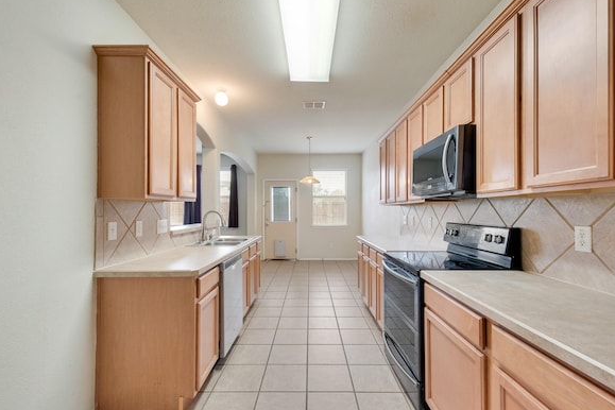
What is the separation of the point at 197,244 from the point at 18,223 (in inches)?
73.6

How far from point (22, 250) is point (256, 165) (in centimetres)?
563

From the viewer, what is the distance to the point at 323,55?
2503 mm

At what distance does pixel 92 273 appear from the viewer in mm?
1702

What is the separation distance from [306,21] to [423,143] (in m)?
1.33

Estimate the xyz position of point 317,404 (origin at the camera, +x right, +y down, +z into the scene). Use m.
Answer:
(0.06, 1.28, 1.75)

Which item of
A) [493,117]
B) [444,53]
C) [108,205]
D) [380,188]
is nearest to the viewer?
[493,117]

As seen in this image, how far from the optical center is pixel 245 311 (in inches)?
123

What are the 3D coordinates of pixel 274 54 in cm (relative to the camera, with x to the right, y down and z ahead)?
(-28, -133, 252)

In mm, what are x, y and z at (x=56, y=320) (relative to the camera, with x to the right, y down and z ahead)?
(-1258, 582, 1442)

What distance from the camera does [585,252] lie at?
4.00 feet

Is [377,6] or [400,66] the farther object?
[400,66]

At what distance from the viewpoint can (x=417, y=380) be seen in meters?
1.61

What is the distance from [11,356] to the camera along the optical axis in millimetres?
1216

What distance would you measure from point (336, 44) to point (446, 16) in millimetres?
827

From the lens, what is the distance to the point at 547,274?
140 centimetres

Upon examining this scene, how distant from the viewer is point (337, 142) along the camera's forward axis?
5749 millimetres

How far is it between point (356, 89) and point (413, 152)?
1.16 metres

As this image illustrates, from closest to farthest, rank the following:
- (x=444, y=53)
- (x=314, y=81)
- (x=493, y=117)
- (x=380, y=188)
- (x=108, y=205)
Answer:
(x=493, y=117) → (x=108, y=205) → (x=444, y=53) → (x=314, y=81) → (x=380, y=188)

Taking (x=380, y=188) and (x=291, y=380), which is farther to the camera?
(x=380, y=188)

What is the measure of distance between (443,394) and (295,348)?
139cm

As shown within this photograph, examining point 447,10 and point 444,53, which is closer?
point 447,10

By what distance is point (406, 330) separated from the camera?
1.82 meters
